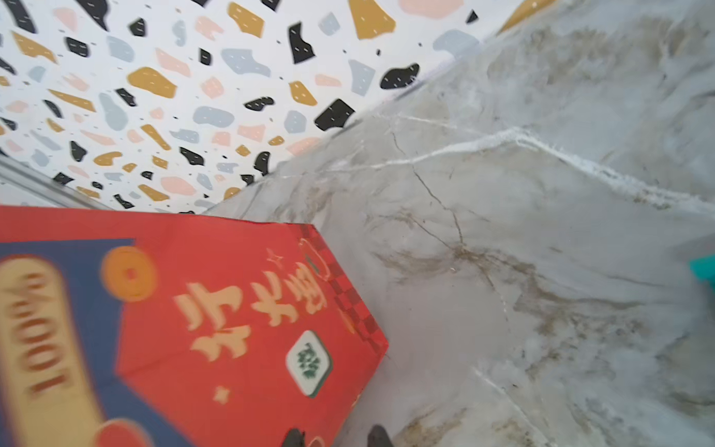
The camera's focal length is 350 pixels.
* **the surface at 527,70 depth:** 308mm.
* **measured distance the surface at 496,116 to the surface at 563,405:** 210mm.
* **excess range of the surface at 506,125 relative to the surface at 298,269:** 72mm.
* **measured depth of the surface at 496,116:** 304mm.
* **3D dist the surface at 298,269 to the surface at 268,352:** 67mm.
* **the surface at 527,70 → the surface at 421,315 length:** 210mm.
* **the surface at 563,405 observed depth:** 185mm.
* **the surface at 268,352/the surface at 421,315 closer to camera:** The surface at 268,352.
